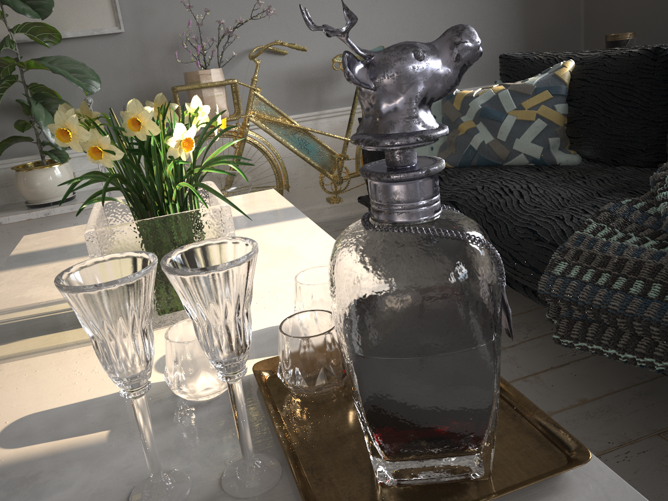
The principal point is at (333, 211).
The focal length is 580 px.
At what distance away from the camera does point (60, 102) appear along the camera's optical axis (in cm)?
243

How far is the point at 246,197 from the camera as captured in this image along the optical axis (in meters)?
1.68

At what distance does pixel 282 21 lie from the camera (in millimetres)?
2910

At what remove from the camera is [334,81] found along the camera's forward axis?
306cm

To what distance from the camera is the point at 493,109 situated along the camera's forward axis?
2.09 metres

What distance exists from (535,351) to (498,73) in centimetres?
213

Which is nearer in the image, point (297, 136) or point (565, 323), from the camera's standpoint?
point (565, 323)

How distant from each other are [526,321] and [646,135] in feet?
2.33

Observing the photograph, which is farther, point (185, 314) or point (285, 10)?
point (285, 10)

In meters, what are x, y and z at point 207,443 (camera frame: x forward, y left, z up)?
(0.60, 0.13, -0.24)

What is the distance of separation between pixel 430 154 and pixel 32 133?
1.82m

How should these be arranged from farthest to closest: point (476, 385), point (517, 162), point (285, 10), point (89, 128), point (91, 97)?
1. point (285, 10)
2. point (91, 97)
3. point (517, 162)
4. point (89, 128)
5. point (476, 385)

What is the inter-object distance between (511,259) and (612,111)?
72cm

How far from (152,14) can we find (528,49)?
211 centimetres

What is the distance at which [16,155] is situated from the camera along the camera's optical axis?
8.75 ft

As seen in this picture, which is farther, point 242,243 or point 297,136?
point 297,136

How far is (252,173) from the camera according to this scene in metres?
3.03

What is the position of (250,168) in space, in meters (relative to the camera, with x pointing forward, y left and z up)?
(3.02, 0.43, 0.22)

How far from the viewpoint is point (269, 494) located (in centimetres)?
52

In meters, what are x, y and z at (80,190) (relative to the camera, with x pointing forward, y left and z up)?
(2.78, 1.22, 0.10)

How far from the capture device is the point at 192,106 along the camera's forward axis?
994 mm

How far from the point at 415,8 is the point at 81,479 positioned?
9.73 feet

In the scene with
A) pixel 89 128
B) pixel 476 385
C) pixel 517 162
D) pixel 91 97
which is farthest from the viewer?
pixel 91 97
